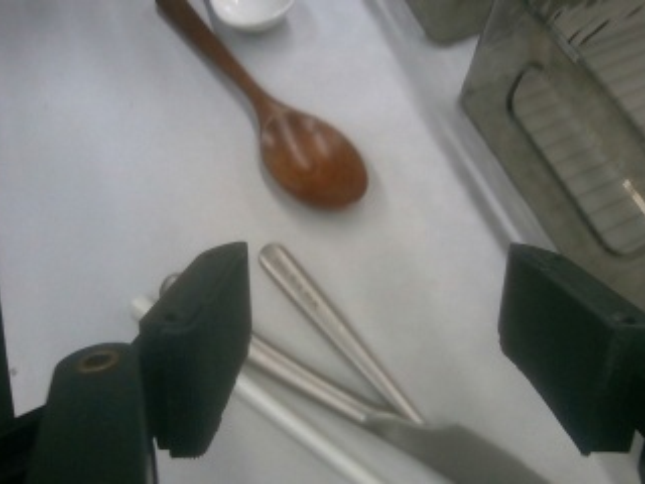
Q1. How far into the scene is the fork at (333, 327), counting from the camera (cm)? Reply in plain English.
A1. The camera is separated from the fork at (333, 327) by 19.3 cm.

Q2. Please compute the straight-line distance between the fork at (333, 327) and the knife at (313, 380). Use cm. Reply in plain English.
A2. Between the fork at (333, 327) and the knife at (313, 380), the distance is 2.4 cm.

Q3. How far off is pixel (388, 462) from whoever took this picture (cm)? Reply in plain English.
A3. The camera sees pixel (388, 462) at a depth of 17.6 cm.

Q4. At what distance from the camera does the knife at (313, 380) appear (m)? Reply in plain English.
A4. Looking through the camera, the knife at (313, 380) is about 0.183 m away.

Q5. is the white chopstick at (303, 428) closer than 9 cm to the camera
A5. nope

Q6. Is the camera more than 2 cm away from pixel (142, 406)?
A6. yep

